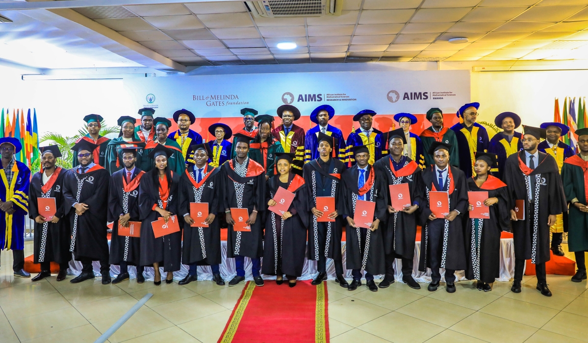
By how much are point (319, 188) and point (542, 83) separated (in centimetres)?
599

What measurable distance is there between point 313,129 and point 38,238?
3668 mm

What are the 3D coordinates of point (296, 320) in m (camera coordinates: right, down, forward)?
(0.02, 1.30, 3.33)

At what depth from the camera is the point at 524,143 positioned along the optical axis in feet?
13.2

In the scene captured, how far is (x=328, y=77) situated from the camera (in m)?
6.78

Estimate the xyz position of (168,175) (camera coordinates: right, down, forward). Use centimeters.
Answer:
(-139, 5, 422)

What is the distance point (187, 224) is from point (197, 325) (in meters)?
1.22

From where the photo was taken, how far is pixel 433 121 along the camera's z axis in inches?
222

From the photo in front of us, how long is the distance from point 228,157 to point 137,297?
235cm

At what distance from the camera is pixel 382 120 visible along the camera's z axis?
677cm

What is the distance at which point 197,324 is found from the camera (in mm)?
3311

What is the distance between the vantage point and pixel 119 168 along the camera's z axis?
5.37 metres

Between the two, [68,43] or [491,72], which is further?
[491,72]

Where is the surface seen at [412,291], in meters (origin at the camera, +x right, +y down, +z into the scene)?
(1.26, 1.27, 4.05)

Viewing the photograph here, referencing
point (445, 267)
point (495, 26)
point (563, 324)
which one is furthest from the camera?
point (495, 26)

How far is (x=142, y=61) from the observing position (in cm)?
664

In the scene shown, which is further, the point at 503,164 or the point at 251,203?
the point at 503,164

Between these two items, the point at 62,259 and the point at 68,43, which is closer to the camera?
the point at 62,259

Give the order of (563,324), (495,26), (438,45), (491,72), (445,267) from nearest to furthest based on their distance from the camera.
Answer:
(563,324) → (445,267) → (495,26) → (438,45) → (491,72)

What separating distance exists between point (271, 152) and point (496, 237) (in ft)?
9.87

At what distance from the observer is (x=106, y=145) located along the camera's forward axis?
552cm

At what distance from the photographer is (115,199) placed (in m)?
4.26

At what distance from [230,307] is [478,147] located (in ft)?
14.2
